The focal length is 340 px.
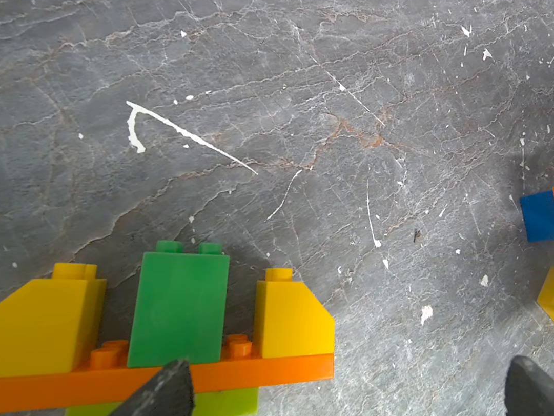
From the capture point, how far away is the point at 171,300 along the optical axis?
14.2cm

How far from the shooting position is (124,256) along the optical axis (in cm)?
17.2

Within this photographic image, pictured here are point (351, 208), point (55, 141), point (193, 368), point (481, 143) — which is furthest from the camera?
point (481, 143)

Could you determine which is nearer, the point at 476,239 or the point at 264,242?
the point at 264,242

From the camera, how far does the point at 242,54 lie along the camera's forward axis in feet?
0.651

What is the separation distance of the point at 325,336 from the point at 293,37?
0.524 feet

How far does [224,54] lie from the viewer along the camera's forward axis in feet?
0.644

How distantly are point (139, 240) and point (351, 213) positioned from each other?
0.108 metres

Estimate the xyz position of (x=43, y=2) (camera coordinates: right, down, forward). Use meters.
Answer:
(-0.107, -0.091, 0.182)

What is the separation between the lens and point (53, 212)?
6.68 inches

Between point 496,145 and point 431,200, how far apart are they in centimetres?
7.7

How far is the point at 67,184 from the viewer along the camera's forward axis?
0.564ft

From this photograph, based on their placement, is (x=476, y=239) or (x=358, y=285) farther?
(x=476, y=239)

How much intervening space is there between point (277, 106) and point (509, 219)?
7.07 inches

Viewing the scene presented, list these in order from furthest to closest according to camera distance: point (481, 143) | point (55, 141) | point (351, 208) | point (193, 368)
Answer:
point (481, 143) → point (351, 208) → point (55, 141) → point (193, 368)

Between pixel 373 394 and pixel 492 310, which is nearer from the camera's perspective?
pixel 373 394

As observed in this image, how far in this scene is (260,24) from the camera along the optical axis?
20.4 cm

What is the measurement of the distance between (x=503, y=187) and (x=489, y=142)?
3.3 centimetres

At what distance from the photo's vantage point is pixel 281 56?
20.3 centimetres

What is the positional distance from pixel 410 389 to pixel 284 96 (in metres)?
0.172

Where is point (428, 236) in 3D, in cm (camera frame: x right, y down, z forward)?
(9.7, 1.7, 20.5)

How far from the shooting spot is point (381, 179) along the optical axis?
204mm

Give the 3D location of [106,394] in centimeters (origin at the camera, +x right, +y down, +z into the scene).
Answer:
(-5.5, 5.8, 13.4)
